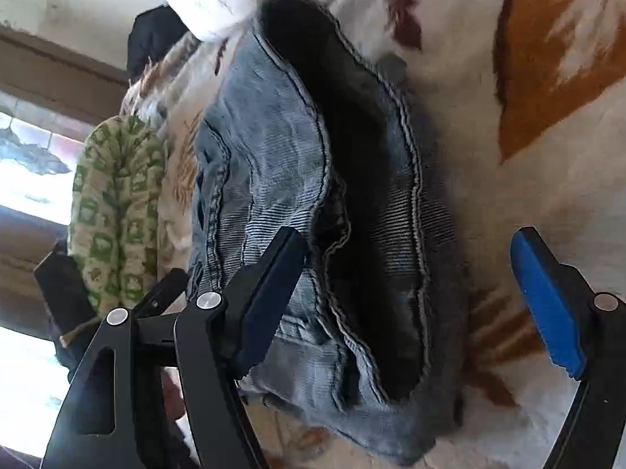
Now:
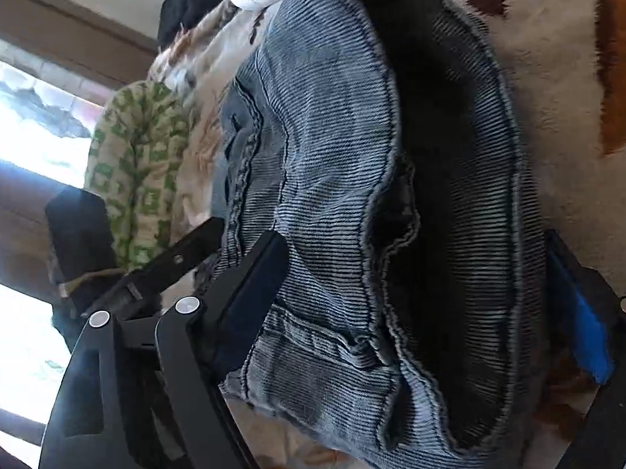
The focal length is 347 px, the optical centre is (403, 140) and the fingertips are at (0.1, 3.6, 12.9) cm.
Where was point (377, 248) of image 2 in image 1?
[321, 250]
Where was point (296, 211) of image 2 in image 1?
[261, 226]
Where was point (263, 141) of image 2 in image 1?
[232, 171]
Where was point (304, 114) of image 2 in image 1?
[260, 149]
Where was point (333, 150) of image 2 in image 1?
[284, 177]
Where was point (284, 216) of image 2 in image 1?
[252, 231]
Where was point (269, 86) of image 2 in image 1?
[231, 128]
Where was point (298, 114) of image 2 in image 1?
[256, 150]
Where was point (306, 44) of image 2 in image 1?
[255, 95]
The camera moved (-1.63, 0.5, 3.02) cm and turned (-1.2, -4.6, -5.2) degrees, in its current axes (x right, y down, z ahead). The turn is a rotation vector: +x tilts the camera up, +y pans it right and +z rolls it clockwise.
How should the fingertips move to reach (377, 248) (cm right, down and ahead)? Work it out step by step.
Same point in image 1: (321, 250)
Lens distortion: too large to triangulate
Depth by eye ≈ 9.1 cm
Right of the camera = (x - centre x) · depth / focal length = (377 - 403) · 9.1 / 347 = -0.7 cm
Down from the camera = (y - centre y) · depth / focal length = (248 - 140) · 9.1 / 347 = 2.8 cm
From the fingertips = (right, down, depth) - fingertips = (-0.7, 2.8, 9.1) - (0.1, 3.6, 12.9) = (-0.8, -0.8, -3.8) cm
Between the fingers? maybe
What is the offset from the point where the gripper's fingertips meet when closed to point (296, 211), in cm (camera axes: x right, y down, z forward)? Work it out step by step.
Same point in image 1: (261, 226)
Lens distortion: too large to triangulate
Depth by eye ≈ 11.2 cm
Right of the camera ≈ -3.6 cm
Down from the camera ≈ 2.4 cm
From the fingertips = (right, down, depth) - fingertips = (-3.6, 2.4, 11.2) - (0.1, 3.6, 12.9) = (-3.7, -1.2, -1.7) cm
Between the fingers? maybe
